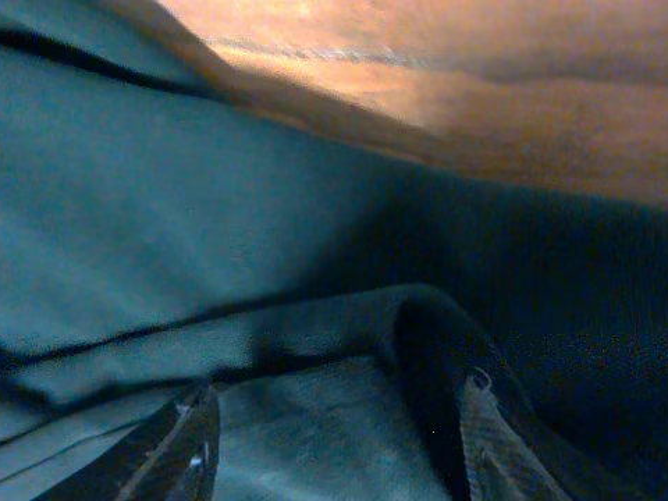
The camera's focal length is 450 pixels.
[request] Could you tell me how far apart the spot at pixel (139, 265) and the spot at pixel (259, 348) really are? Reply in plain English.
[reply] Somewhere around 1.9 inches.
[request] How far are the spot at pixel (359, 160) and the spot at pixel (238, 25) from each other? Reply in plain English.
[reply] approx 2.1 inches
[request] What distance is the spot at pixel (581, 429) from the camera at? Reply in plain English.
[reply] Close to 4.4 inches.
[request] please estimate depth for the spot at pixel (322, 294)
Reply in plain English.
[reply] Close to 5.1 inches.
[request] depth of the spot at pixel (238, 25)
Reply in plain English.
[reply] It's 4.9 inches away.
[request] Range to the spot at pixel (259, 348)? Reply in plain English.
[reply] About 5.2 inches.
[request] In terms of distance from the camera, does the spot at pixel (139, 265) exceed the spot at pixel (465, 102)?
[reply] Yes
